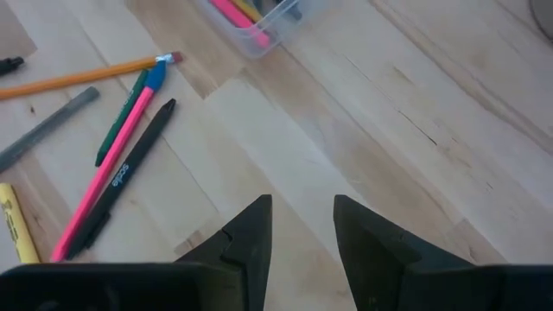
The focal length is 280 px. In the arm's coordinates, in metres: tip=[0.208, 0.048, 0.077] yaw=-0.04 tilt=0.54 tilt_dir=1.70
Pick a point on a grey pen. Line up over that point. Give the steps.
Grey pen: at (15, 150)
Spot straight below the gripper: (306, 206)
Error right in the picture ~ -0.244 m
Error up in the picture ~ 0.045 m
Picture right, in the arm's axes = (cos(yaw), sin(yaw)) = (cos(-0.04), sin(-0.04)) = (0.999, -0.040)
Picture up, in the arm's axes = (-sin(yaw), cos(yaw)) = (0.040, 0.999)
Move = error right * picture right + error up * picture up = -0.244 * (0.999, -0.040) + 0.045 * (0.040, 0.999) = (-0.242, 0.055) m
Goal = tip + move = (0.208, 0.048) + (-0.242, 0.055) = (-0.034, 0.103) m
Length of the move = sqrt((-0.242)**2 + 0.055**2) = 0.248 m
Lined up before the move (within 0.02 m)? 0.248 >= 0.02, so no
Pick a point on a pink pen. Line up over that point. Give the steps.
Pink pen: at (235, 14)
Spot straight below the gripper: (306, 206)
Error right in the picture ~ -0.055 m
Error up in the picture ~ 0.156 m
Picture right, in the arm's axes = (cos(yaw), sin(yaw)) = (cos(-0.04), sin(-0.04)) = (0.999, -0.040)
Picture up, in the arm's axes = (-sin(yaw), cos(yaw)) = (0.040, 0.999)
Move = error right * picture right + error up * picture up = -0.055 * (0.999, -0.040) + 0.156 * (0.040, 0.999) = (-0.049, 0.158) m
Goal = tip + move = (0.208, 0.048) + (-0.049, 0.158) = (0.159, 0.206) m
Length of the move = sqrt((-0.049)**2 + 0.158**2) = 0.165 m
Lined up before the move (within 0.02 m)? 0.165 >= 0.02, so no
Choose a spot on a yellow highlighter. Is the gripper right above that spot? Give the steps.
Yellow highlighter: at (20, 233)
Spot straight below the gripper: (306, 206)
Error right in the picture ~ -0.219 m
Error up in the picture ~ -0.022 m
Picture right, in the arm's axes = (cos(yaw), sin(yaw)) = (cos(-0.04), sin(-0.04)) = (0.999, -0.040)
Picture up, in the arm's axes = (-sin(yaw), cos(yaw)) = (0.040, 0.999)
Move = error right * picture right + error up * picture up = -0.219 * (0.999, -0.040) + (-0.022) * (0.040, 0.999) = (-0.220, -0.013) m
Goal = tip + move = (0.208, 0.048) + (-0.220, -0.013) = (-0.012, 0.035) m
Length of the move = sqrt((-0.220)**2 + (-0.013)**2) = 0.220 m
Lined up (within 0.02 m)? 0.220 >= 0.02, so no
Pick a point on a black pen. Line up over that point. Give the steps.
Black pen: at (97, 219)
Spot straight below the gripper: (306, 206)
Error right in the picture ~ -0.159 m
Error up in the picture ~ -0.011 m
Picture right, in the arm's axes = (cos(yaw), sin(yaw)) = (cos(-0.04), sin(-0.04)) = (0.999, -0.040)
Picture up, in the arm's axes = (-sin(yaw), cos(yaw)) = (0.040, 0.999)
Move = error right * picture right + error up * picture up = -0.159 * (0.999, -0.040) + (-0.011) * (0.040, 0.999) = (-0.159, -0.005) m
Goal = tip + move = (0.208, 0.048) + (-0.159, -0.005) = (0.049, 0.043) m
Length of the move = sqrt((-0.159)**2 + (-0.005)**2) = 0.159 m
Lined up before the move (within 0.02 m)? 0.159 >= 0.02, so no
